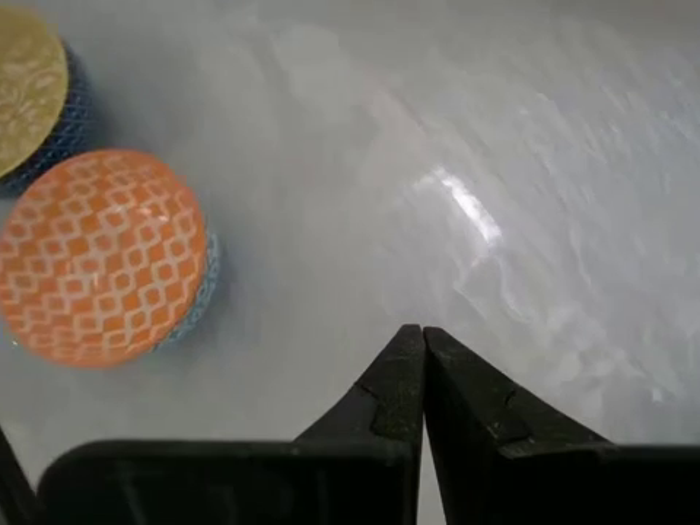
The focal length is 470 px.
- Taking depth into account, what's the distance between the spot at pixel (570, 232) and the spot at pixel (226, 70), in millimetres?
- 250 millimetres
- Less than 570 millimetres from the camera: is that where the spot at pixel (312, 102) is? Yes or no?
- Yes
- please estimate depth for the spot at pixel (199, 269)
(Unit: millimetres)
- 251 millimetres
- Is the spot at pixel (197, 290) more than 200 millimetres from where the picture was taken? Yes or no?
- Yes
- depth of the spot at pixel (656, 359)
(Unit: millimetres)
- 257 millimetres
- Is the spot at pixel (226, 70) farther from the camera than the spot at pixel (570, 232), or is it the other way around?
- The spot at pixel (226, 70)
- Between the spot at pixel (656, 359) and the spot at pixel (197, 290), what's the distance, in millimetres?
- 252 millimetres
